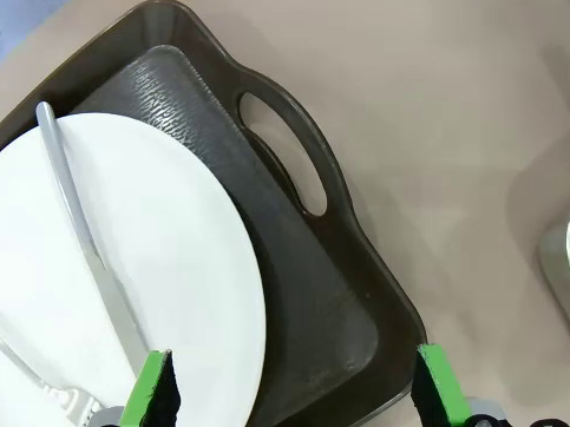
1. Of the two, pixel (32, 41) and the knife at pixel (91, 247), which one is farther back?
Pixel (32, 41)
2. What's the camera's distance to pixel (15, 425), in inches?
About 9.0 in
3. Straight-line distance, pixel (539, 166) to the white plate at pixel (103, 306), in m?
About 0.281 m
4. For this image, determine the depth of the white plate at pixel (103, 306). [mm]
About 239 mm
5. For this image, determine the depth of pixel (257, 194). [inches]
About 9.8 in
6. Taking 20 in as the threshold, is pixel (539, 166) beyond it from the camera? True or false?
False
